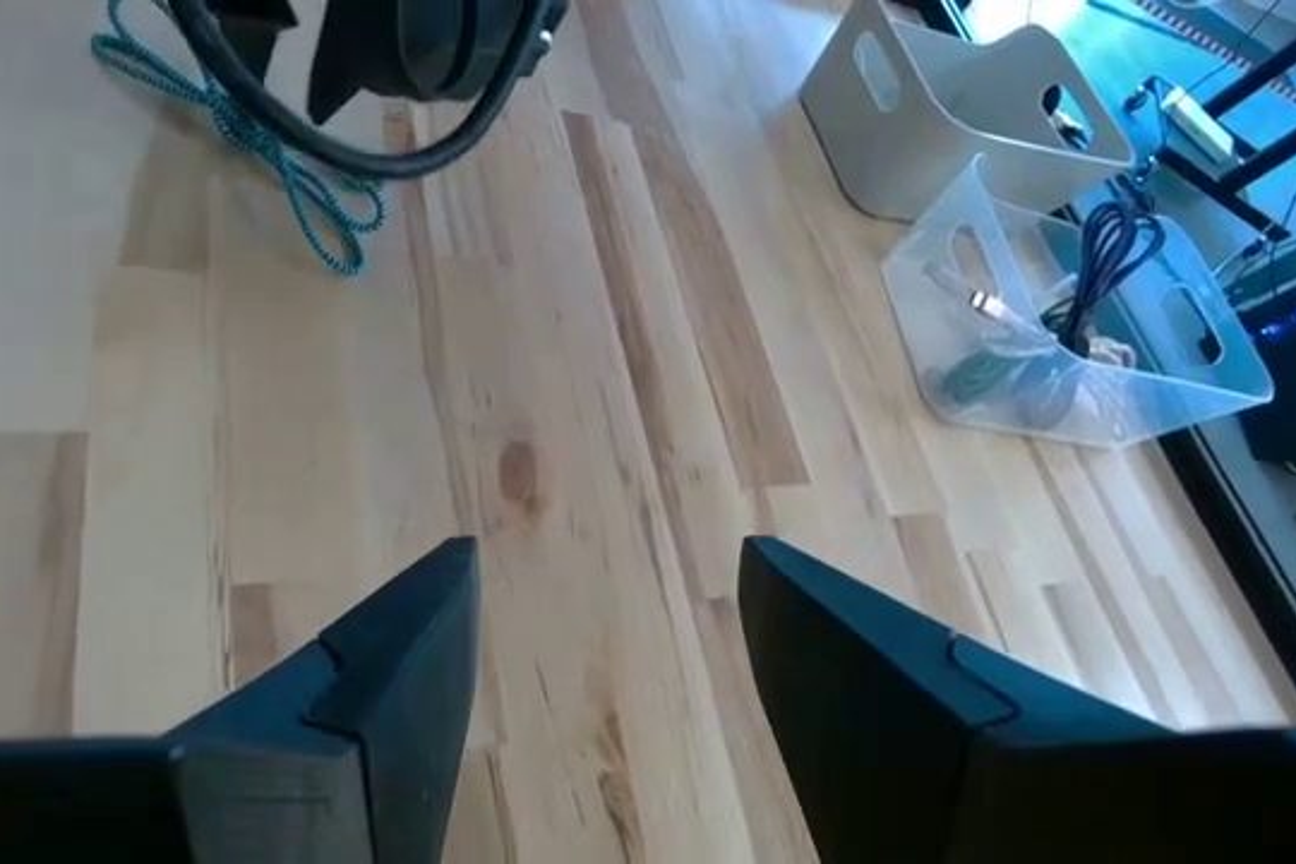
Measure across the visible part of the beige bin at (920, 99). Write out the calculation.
Physical size ~ 22.2 cm
Edge pixels: (801, 96), (1130, 150)
Size in pixels = sqrt((1130 - 801)**2 + (150 - 96)**2) = 333 px
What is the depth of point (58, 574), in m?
0.24
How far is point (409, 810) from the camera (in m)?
0.07
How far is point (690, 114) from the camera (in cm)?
48.3
